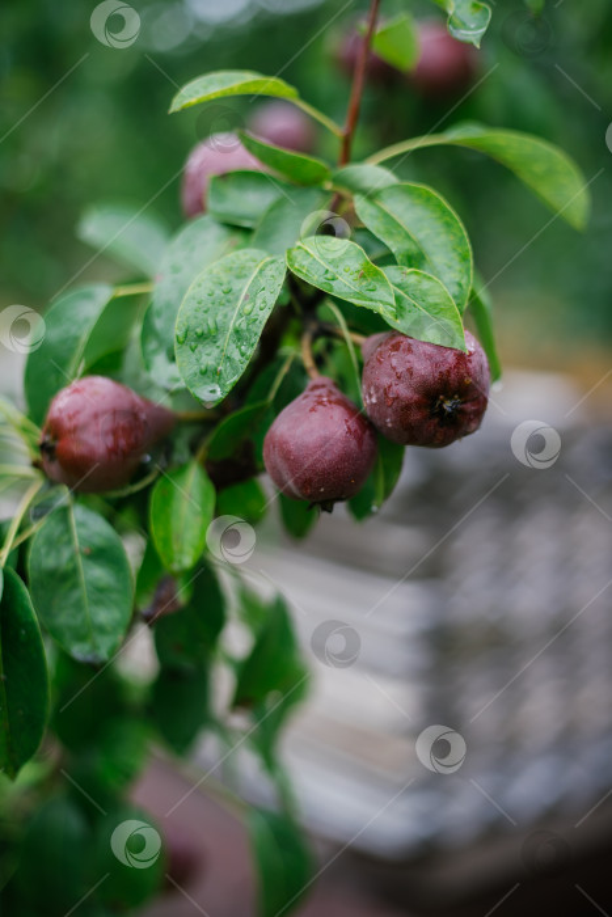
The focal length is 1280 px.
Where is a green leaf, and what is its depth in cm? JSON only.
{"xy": [520, 161], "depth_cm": 62.0}
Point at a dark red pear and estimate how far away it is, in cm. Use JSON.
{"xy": [100, 434], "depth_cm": 56.5}
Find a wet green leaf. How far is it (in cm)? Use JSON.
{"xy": [176, 287], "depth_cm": 56.7}
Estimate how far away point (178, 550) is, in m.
0.570
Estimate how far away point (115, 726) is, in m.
0.749
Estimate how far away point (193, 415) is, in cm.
61.8
